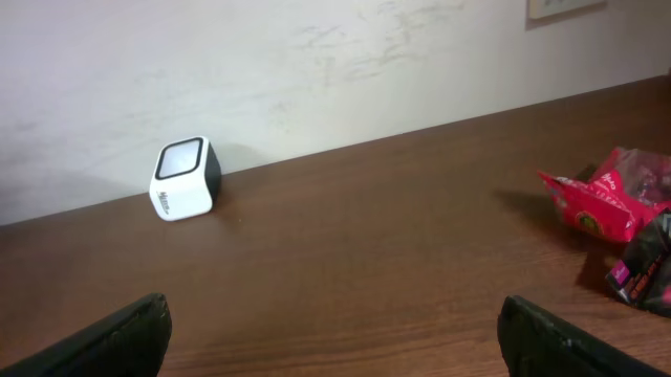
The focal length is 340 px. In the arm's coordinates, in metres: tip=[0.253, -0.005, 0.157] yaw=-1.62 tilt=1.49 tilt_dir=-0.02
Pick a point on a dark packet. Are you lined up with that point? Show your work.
Dark packet: at (642, 278)
Where the gripper would land if lowered vertically: below the image
Gap right in the image: about 0.198 m
Gap up in the image: about 0.122 m
Image right, in the arm's axes = (cos(yaw), sin(yaw)) = (cos(-1.62), sin(-1.62)) = (-0.049, -0.999)
Image up, in the arm's axes = (-sin(yaw), cos(yaw)) = (0.999, -0.049)
Move = gap right * image right + gap up * image up = 0.198 * (-0.049, -0.999) + 0.122 * (0.999, -0.049) = (0.112, -0.204) m
Target = tip + move = (0.253, -0.005) + (0.112, -0.204) = (0.365, -0.209) m
Length of the move = sqrt(0.112^2 + (-0.204)^2) = 0.233 m
Lined up (within 0.02 m)? 0.233 >= 0.02, so no
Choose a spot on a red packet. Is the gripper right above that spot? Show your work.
Red packet: at (609, 204)
Where the gripper would land if lowered vertically: below the image
Gap right in the image: about 0.200 m
Gap up in the image: about 0.167 m
Image right, in the arm's axes = (cos(yaw), sin(yaw)) = (cos(-1.62), sin(-1.62)) = (-0.049, -0.999)
Image up, in the arm's axes = (-sin(yaw), cos(yaw)) = (0.999, -0.049)
Move = gap right * image right + gap up * image up = 0.200 * (-0.049, -0.999) + 0.167 * (0.999, -0.049) = (0.157, -0.208) m
Target = tip + move = (0.253, -0.005) + (0.157, -0.208) = (0.410, -0.213) m
Length of the move = sqrt(0.157^2 + (-0.208)^2) = 0.261 m
Lined up (within 0.02 m)? 0.261 >= 0.02, so no
